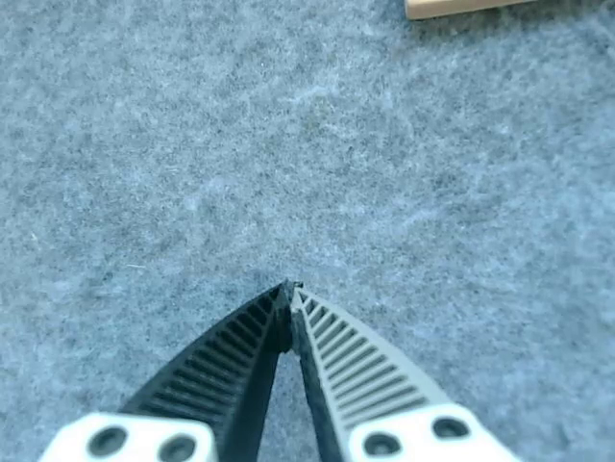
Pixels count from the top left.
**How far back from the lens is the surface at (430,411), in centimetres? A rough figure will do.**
I'd estimate 8 centimetres.

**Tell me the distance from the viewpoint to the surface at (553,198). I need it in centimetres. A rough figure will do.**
12 centimetres, roughly.

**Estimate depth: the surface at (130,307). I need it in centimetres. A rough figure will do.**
It's 14 centimetres away.

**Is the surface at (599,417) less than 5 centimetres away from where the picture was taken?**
no

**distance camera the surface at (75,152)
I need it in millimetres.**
Close to 151 millimetres.

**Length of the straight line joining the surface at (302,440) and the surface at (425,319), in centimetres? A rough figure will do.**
Around 5 centimetres, point to point.

